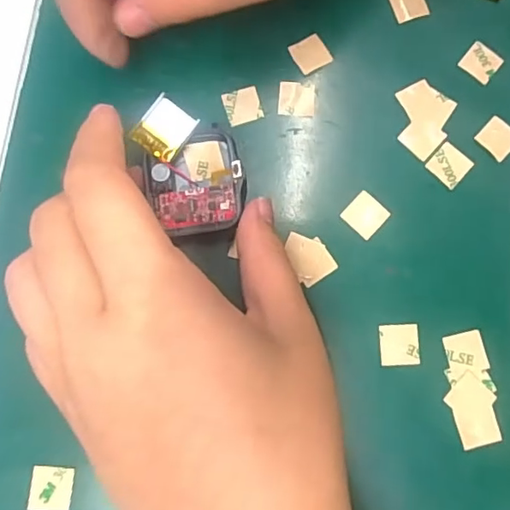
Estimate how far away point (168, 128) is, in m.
0.21
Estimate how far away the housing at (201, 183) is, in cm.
21.9
